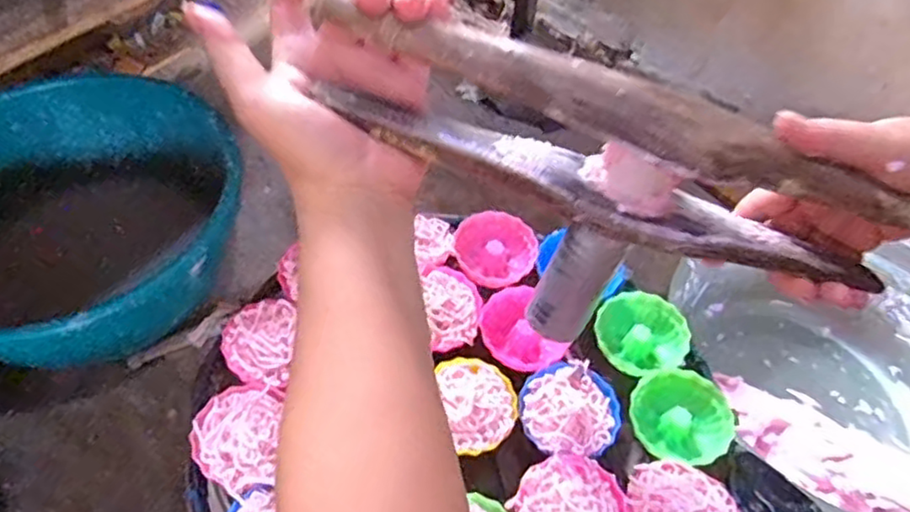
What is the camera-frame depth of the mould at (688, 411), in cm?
42.6
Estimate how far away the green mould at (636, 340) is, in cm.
46.3
